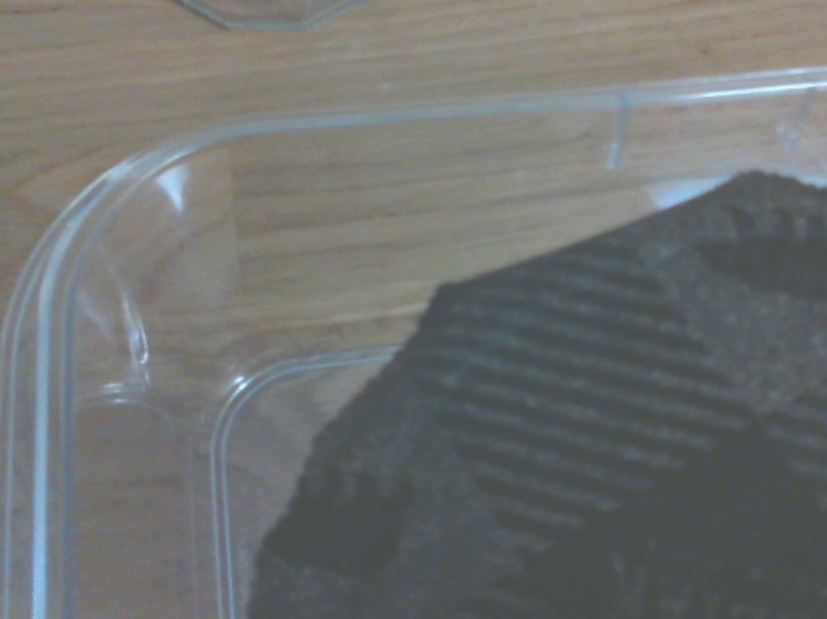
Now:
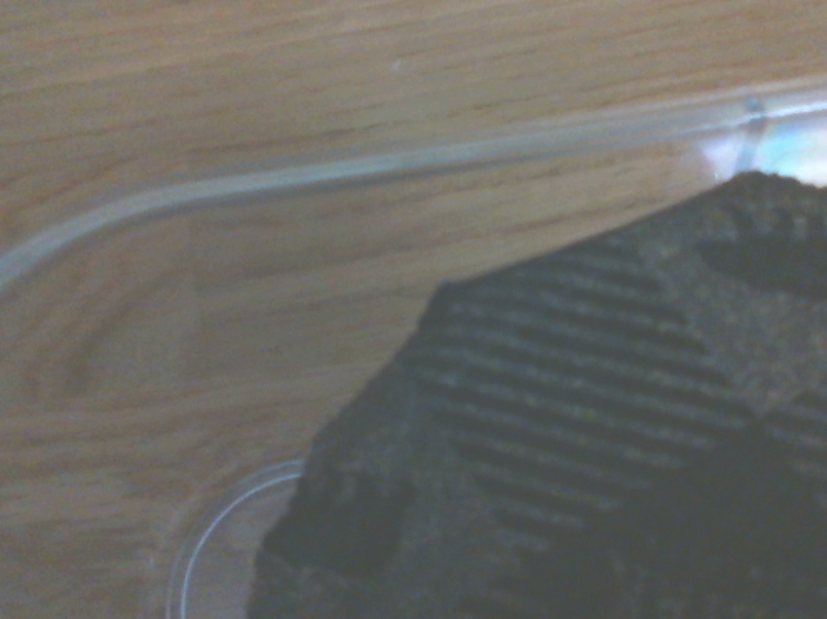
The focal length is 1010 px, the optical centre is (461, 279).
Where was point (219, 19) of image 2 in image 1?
[253, 45]
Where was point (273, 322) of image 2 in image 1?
[291, 260]
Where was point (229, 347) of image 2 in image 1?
[258, 276]
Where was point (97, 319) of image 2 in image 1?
[161, 251]
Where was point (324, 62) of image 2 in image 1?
[332, 80]
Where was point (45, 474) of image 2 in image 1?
[121, 356]
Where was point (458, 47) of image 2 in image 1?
[433, 75]
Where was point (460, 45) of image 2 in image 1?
[434, 74]
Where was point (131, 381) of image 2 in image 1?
[185, 295]
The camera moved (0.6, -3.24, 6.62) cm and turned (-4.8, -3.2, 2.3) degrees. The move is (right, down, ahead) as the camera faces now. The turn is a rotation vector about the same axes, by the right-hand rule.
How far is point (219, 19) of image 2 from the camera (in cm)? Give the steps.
Match in image 1: (253, 45)
Lens distortion: small
With the camera's turn undone = (253, 45) rotated by (4.8, 3.2, -2.3) degrees = (296, -36)
Shift in x = 296 − 219 = 77 px
Pixels from centre = 296 − 461 = -165 px
Depth = (focal length × move right − pixels from centre × move ahead) / shift = (1010 × 0.6 − (-165) × 6.62) / 77 = (606 − (-1092.3)) / 77 = 1698.3 / 77 = 22.1 cm
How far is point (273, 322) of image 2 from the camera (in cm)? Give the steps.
Match in image 1: (291, 260)
Lens distortion: small
With the camera's turn undone = (291, 260) rotated by (4.8, 3.2, -2.3) degrees = (346, 181)
Shift in y = 181 − 322 = -141 px
Pixels from centre = 181 − 279 = -98 px
Depth = (focal length × move down − pixels from centre × move ahead) / shift = (1010 × (-3.24) − (-98) × 6.62) / (-141) = (-3272.4 − (-648.76)) / (-141) = -2623.64 / (-141) = 18.6 cm
